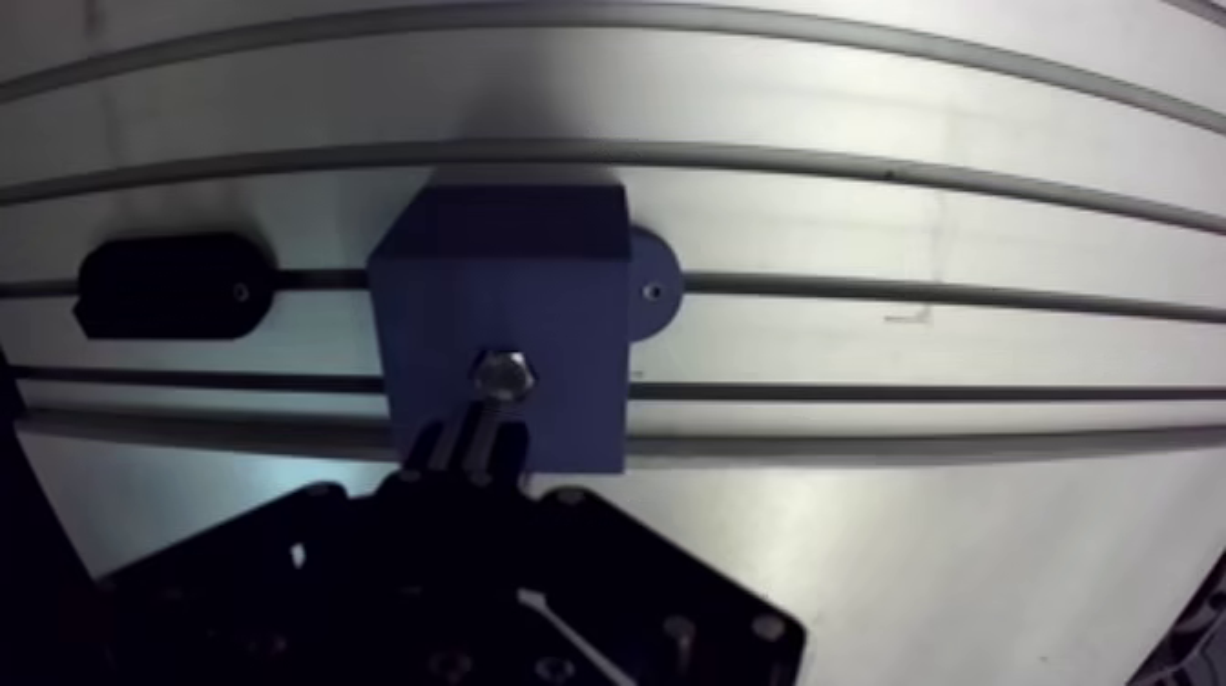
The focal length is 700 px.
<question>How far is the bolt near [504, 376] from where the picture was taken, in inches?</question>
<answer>Approximately 8.0 inches.</answer>
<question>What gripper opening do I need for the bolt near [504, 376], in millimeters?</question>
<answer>I'd estimate 18 millimeters.</answer>
